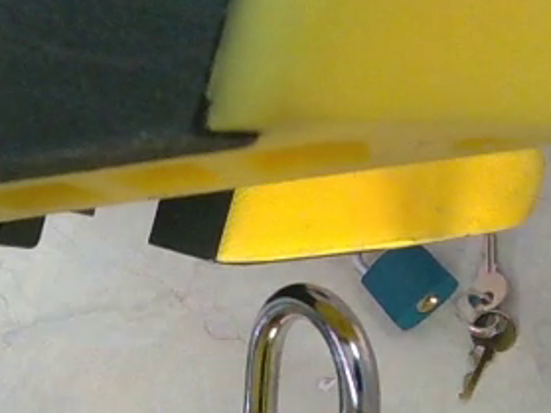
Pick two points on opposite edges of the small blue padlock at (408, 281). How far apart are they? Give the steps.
Physical span ≈ 2.4 cm
Opposite edges: (381, 305), (435, 259)
Span in pixels = √((435 - 381)² + (305 - 259)²) = 71 px
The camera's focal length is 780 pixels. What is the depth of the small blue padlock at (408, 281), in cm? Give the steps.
Depth = focal length × physical span / span in pixels = 780 × 2.4 / 71 = 26.4 cm
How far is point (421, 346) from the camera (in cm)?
26.0
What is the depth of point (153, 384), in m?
0.332
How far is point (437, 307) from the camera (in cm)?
26.2
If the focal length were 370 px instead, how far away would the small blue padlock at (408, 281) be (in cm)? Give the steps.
Depth = focal length × physical span / span in pixels = 370 × 2.4 / 71 = 12.5 cm
